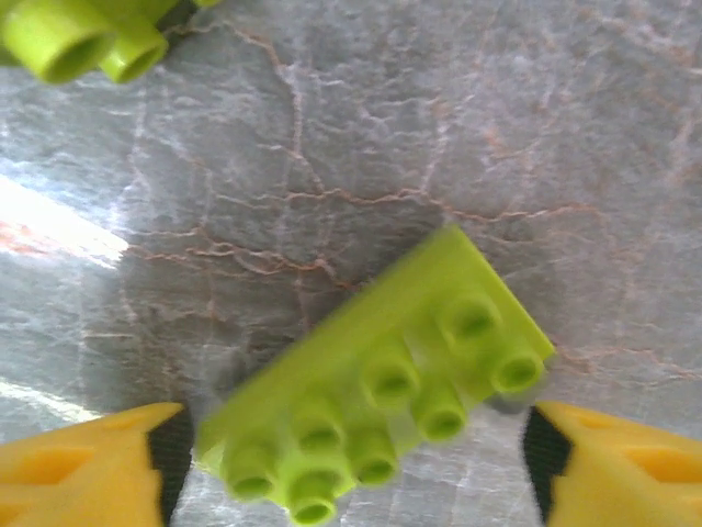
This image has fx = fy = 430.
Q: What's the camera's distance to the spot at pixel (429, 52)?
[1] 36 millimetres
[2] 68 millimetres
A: 2
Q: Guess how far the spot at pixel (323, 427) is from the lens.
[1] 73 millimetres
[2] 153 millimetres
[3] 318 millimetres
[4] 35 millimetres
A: 1
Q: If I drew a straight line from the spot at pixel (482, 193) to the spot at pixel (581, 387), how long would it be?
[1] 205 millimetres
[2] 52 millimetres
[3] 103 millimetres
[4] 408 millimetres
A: 2
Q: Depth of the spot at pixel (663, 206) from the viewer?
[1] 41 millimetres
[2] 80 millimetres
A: 2
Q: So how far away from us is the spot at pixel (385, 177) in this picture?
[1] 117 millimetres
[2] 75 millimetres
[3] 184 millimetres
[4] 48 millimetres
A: 2
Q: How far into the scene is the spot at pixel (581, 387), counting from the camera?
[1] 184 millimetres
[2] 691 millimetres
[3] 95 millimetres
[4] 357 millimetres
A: 3
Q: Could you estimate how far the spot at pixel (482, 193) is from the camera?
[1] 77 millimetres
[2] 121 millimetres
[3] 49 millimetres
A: 1
